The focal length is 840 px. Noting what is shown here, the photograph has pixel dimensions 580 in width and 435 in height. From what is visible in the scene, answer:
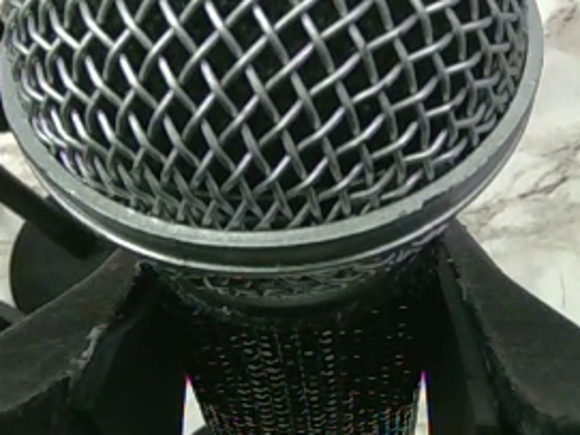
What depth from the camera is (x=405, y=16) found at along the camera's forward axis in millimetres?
73

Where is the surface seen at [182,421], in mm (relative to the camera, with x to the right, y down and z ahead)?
(-13, 25, 109)

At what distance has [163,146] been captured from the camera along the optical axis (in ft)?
0.247

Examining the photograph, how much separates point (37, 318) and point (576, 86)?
472 mm

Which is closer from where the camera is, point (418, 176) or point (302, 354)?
point (418, 176)

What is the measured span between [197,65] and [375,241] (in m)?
0.024

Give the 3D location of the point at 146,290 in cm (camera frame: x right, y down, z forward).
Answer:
(-1.8, 0.9, 10.8)

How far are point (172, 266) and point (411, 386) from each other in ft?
0.198

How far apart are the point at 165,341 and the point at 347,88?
0.135 ft

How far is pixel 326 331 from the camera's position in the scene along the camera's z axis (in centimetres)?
10.5

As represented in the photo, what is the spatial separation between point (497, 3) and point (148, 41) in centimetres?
3.4

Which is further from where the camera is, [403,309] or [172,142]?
[403,309]

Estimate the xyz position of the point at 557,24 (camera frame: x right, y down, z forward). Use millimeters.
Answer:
(177, -127, 534)

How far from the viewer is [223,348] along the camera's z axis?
0.110 metres

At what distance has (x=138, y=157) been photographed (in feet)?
0.252

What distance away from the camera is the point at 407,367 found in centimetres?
12.5

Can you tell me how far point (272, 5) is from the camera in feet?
0.230

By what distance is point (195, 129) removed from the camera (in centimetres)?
7.4

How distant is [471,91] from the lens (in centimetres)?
7.9

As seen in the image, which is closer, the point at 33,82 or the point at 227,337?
the point at 33,82
